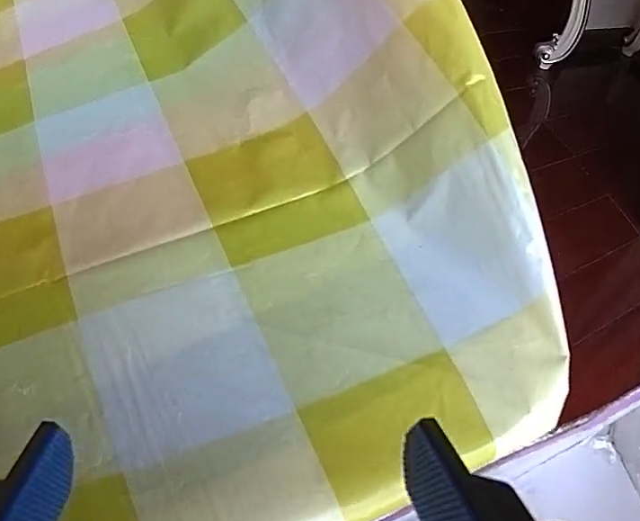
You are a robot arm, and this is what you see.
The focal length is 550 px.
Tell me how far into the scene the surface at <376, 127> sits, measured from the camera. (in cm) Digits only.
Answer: 21.3
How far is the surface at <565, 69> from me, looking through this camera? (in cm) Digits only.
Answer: 140.0
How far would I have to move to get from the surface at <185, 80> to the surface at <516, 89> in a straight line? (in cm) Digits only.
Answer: 124.6
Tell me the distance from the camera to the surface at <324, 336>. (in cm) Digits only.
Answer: 18.3
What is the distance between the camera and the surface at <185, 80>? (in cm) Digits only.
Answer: 24.2
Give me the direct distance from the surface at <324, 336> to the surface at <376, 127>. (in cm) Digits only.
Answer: 8.6
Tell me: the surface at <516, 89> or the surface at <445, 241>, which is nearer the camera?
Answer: surface at <445, 241>
